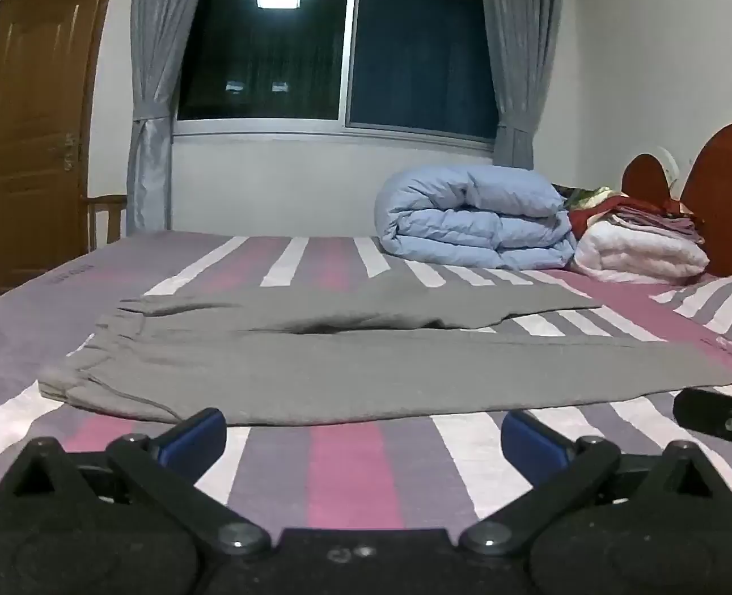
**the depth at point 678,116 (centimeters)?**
117.2 cm

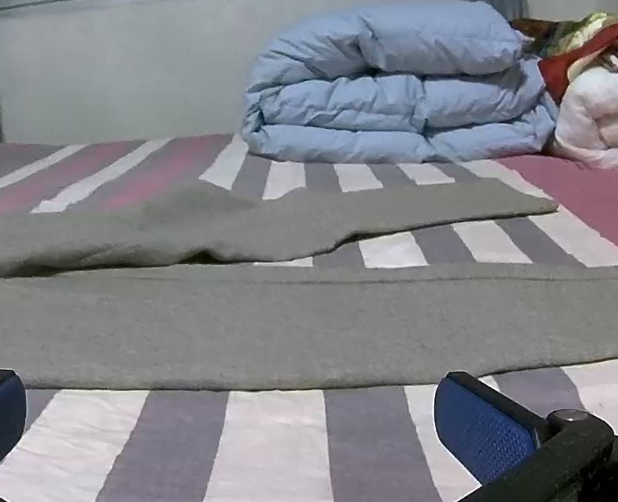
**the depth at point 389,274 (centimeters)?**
51.2 cm

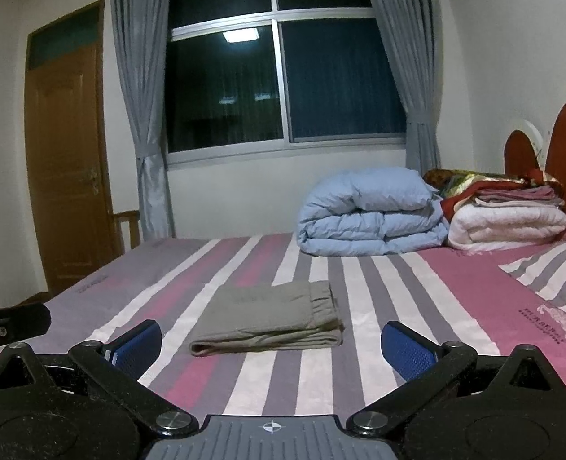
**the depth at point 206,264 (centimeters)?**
119.4 cm

